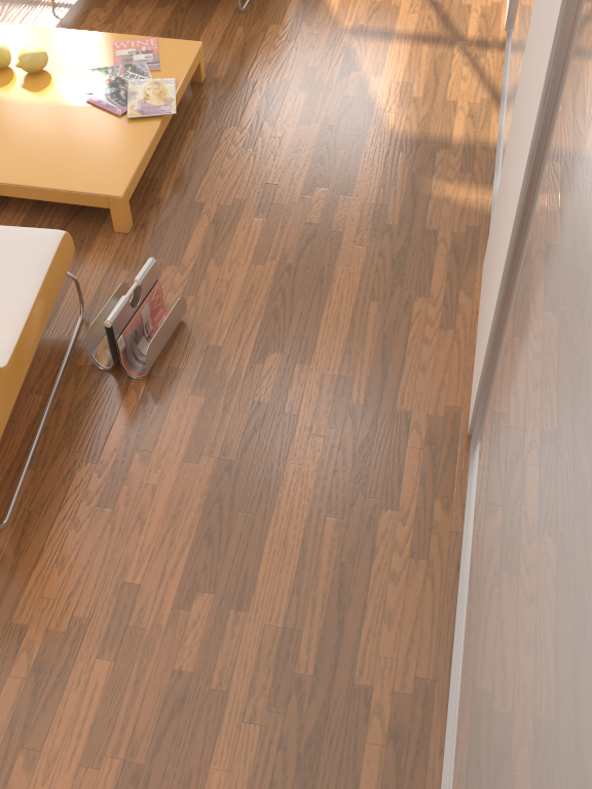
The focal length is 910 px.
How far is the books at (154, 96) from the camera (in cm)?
326.5
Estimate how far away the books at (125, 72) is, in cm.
336.6
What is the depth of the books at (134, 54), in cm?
347.3
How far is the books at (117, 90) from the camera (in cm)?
329.4
